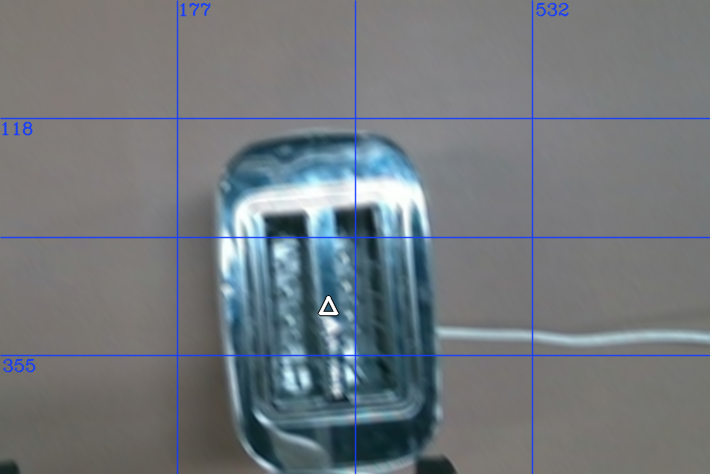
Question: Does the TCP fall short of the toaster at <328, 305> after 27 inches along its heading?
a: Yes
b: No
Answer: b: No

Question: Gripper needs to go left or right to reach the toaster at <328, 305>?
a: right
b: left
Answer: a: right

